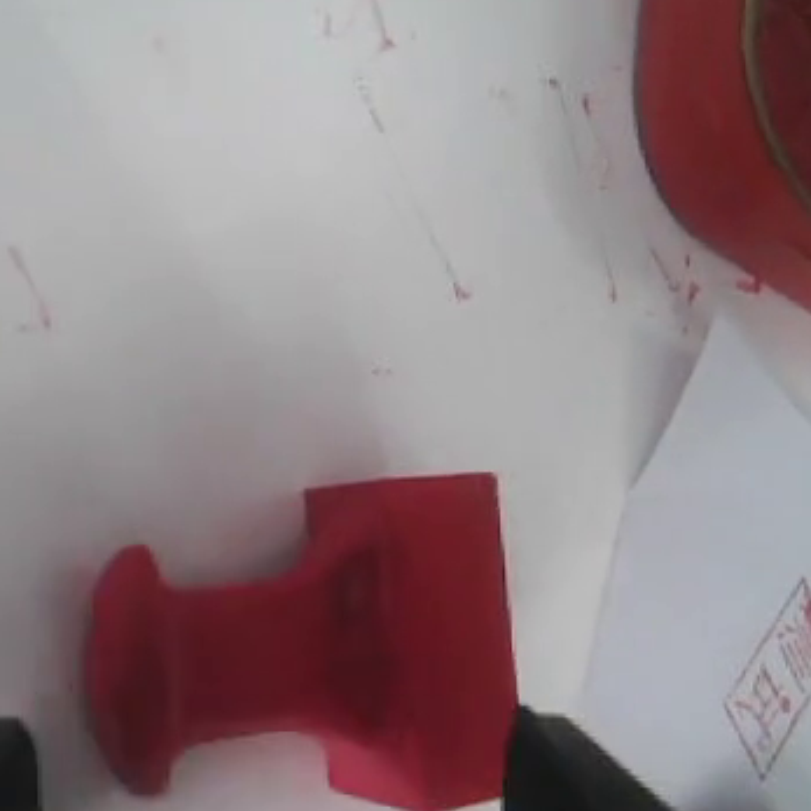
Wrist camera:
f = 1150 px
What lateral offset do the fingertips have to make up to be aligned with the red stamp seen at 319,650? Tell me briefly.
0.7 cm to the right or so.
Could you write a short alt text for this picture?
A red stamp with a knobbed handle lies on a white, ink-marked surface beside a piece of paper bearing a red stamped design.
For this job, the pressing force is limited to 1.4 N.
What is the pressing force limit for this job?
The pressing force is limited to 1.4 N.
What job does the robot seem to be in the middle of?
Stamping paper with red ink
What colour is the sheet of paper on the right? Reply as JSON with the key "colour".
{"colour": "white"}
